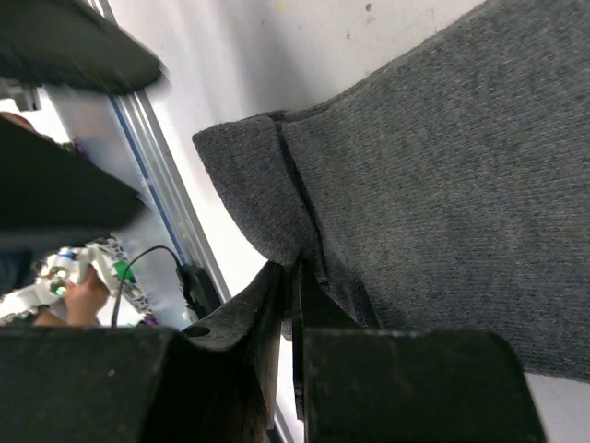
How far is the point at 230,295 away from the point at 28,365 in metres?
0.266

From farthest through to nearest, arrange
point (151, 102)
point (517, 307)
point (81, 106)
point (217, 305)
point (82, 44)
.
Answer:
1. point (81, 106)
2. point (217, 305)
3. point (151, 102)
4. point (517, 307)
5. point (82, 44)

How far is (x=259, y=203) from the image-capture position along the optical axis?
0.429 feet

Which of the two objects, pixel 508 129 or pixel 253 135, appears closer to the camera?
pixel 508 129

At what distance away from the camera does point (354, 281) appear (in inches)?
5.09

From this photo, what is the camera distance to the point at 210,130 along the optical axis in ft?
0.411

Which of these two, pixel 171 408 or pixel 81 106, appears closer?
pixel 171 408

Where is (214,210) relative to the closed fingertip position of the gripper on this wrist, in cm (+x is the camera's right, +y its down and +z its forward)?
(-5.3, -2.4, 9.2)

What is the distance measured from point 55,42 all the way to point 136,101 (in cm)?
23.0

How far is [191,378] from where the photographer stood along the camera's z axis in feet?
0.156

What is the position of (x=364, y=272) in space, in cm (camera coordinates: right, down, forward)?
(2.1, 1.8, 12.4)

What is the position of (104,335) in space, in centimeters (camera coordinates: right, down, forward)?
(-1.9, 1.1, 3.4)

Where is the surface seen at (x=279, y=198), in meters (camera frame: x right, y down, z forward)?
(-0.008, -0.008, 0.134)

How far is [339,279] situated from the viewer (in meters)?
0.137

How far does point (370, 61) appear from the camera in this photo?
0.331 feet

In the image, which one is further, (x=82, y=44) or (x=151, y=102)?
(x=151, y=102)

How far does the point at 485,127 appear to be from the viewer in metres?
0.081

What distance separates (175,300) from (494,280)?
0.460 m

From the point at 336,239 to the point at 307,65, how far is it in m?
0.060

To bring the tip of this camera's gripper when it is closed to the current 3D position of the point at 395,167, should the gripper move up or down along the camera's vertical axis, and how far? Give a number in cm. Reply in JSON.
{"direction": "up", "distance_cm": 3.3}

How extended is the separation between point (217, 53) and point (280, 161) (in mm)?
67

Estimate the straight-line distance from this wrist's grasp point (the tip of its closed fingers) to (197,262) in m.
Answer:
0.193

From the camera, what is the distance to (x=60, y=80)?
6.6 centimetres

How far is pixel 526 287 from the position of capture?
0.087m

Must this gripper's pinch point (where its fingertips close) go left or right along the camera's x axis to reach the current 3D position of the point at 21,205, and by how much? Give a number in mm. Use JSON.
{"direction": "left", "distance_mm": 71}

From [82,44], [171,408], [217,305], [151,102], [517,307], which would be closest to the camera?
[171,408]
